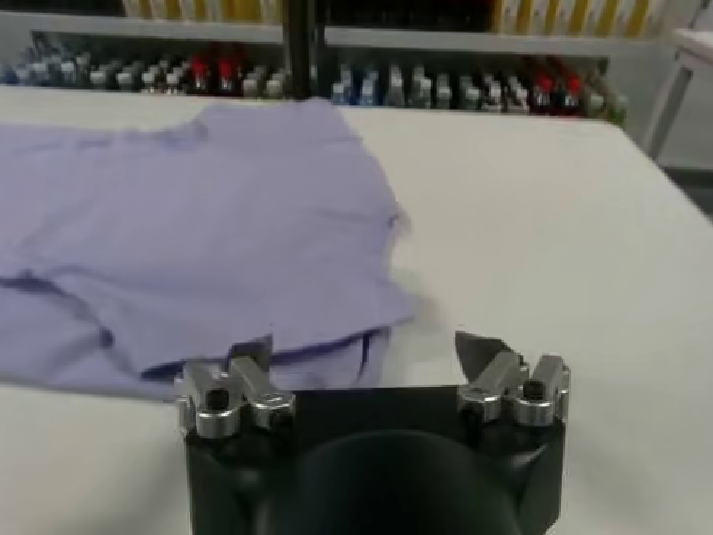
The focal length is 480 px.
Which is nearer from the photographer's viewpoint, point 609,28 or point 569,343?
point 569,343

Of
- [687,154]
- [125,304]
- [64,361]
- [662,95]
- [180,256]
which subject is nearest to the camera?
[64,361]

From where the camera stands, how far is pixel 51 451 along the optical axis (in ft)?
0.740

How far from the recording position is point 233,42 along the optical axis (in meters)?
1.481

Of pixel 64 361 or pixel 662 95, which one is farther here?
pixel 662 95

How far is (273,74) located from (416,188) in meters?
1.155

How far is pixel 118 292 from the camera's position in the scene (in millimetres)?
314

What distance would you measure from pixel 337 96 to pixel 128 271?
1148 millimetres

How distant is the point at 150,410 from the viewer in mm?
244

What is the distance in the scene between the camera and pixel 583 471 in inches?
8.60

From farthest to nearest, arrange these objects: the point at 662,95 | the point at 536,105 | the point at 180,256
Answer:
1. the point at 536,105
2. the point at 662,95
3. the point at 180,256

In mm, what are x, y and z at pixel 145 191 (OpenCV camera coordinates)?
(-179, -65, 417)

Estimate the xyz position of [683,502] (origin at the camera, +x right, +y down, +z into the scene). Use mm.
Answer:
(147, 105, 207)

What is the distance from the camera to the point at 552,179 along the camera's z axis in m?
0.452

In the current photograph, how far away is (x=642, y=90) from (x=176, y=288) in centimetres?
150.5

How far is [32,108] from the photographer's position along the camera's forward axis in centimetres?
56.2

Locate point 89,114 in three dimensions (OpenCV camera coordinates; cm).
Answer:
(-29.9, -17.1, 55.1)

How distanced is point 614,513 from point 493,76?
4.799ft

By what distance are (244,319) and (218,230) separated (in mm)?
105

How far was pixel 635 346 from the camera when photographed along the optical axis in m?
0.282

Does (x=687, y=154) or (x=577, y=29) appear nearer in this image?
(x=577, y=29)

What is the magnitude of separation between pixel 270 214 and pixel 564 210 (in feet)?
0.815

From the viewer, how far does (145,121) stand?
0.539m
